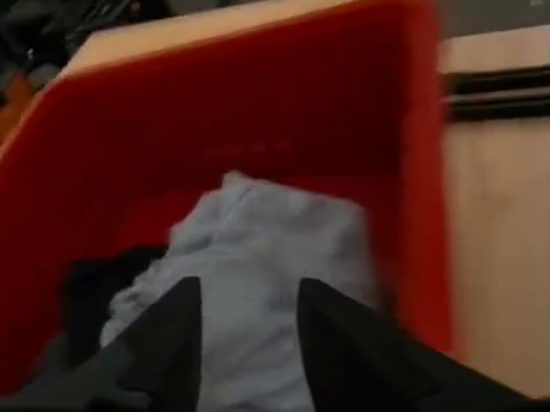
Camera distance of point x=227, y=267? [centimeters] Point x=227, y=267 sits about 28.0 cm away.
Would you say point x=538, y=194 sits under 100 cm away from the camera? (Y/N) Y
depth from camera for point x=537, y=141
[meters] It's about 0.605 m away.
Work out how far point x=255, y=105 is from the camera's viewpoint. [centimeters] It's about 52.1 cm away.
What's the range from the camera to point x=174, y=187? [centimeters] The camera is 62.8 cm from point x=174, y=187.
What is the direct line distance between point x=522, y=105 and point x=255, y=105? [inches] I'd say 13.4 in.
